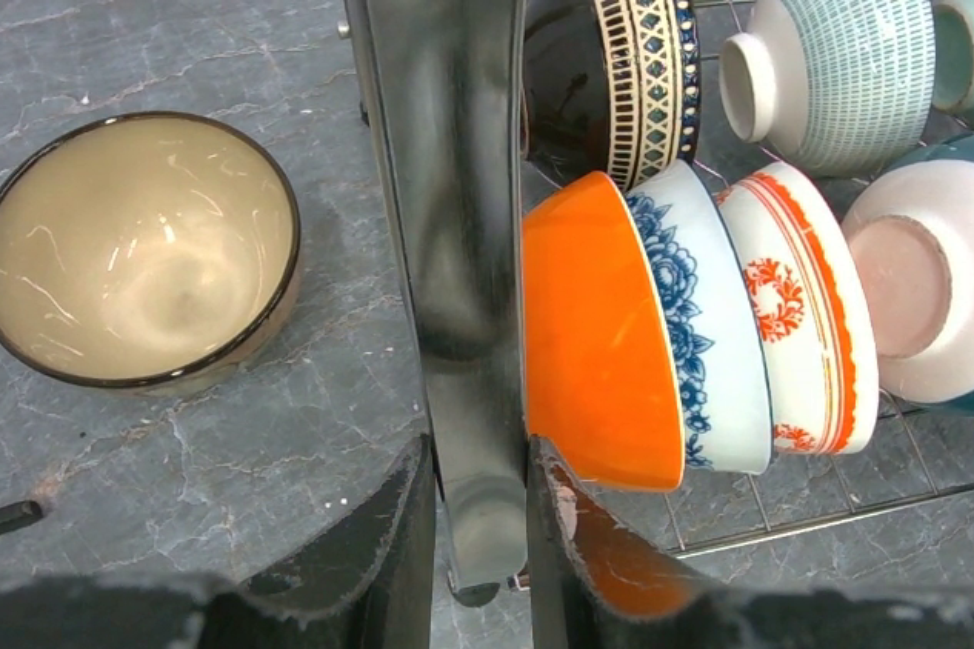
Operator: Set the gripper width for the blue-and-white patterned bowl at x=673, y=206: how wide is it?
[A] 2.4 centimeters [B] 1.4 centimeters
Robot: [A]
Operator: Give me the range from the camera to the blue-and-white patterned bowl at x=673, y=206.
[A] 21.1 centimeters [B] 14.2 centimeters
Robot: [A]
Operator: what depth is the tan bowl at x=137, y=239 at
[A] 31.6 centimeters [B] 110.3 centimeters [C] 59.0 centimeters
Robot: [A]
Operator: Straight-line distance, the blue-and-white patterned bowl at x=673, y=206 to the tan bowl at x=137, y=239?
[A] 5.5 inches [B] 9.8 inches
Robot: [B]
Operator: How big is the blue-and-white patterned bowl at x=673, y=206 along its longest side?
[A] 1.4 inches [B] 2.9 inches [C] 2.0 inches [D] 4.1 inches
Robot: [D]
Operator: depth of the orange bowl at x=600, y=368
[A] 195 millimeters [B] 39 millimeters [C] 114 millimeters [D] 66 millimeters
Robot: [A]
